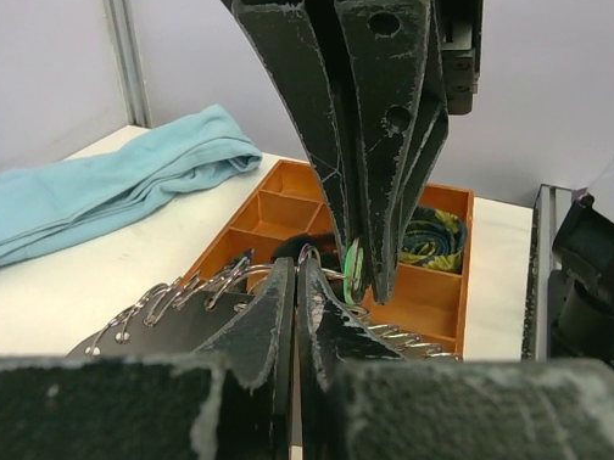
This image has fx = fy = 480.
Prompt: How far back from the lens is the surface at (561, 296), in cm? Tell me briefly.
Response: 48.9 centimetres.

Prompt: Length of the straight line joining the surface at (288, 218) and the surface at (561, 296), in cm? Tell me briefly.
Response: ~31.0 centimetres

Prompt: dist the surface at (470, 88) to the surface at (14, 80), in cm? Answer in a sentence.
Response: It comes to 72.2 centimetres.

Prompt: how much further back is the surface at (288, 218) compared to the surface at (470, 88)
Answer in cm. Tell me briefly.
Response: Roughly 41.4 centimetres farther from the camera.

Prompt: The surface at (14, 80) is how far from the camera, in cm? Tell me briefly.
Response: Looks like 67.6 centimetres.

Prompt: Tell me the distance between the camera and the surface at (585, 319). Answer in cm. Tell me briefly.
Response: Looks like 40.7 centimetres.

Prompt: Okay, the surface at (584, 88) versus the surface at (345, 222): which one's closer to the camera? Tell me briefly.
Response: Should be the surface at (345, 222).

